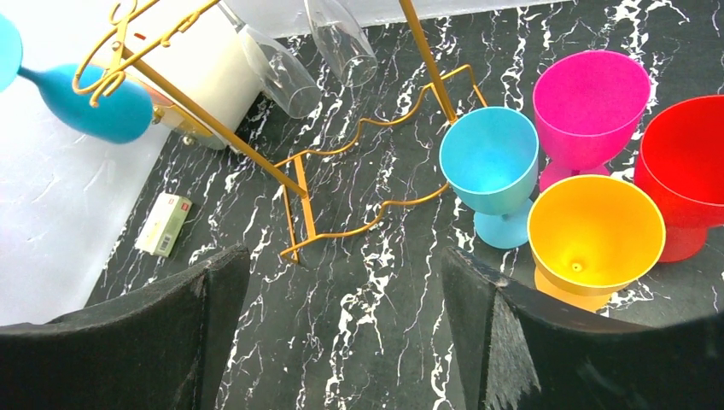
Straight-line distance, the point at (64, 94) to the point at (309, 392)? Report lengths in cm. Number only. 42.9
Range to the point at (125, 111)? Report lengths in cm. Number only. 42.3
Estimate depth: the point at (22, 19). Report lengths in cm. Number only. 62.5
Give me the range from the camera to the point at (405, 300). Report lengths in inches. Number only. 18.2
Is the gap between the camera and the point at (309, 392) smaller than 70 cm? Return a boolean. true
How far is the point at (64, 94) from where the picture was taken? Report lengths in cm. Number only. 36.6
